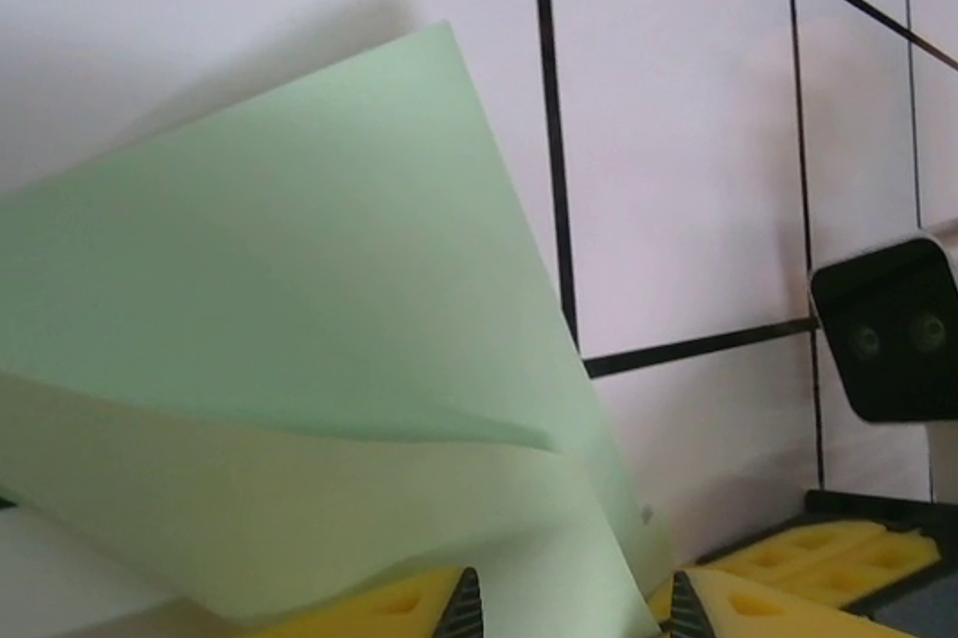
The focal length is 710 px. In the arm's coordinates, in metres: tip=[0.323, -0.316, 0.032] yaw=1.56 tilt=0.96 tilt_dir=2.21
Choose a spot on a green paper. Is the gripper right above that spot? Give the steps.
Green paper: pixel (295, 518)
Where the gripper would land: (483, 575)
Gap right in the picture ≈ -0.026 m
Gap up in the picture ≈ 0.011 m
Picture right, in the arm's axes = (cos(yaw), sin(yaw)) = (cos(1.56), sin(1.56)) = (0.011, 1.000)
Picture up, in the arm's axes = (-sin(yaw), cos(yaw)) = (-1.000, 0.011)
Move = gap right · picture right + gap up · picture up = -0.026 · (0.011, 1.000) + 0.011 · (-1.000, 0.011) = (-0.011, -0.026) m
Goal = tip + move = (0.323, -0.316) + (-0.011, -0.026) = (0.312, -0.342) m
Distance to move = √((-0.011)² + (-0.026)²) = 0.028 m
Lined up (within 0.02 m)? 0.028 ≥ 0.02, so no
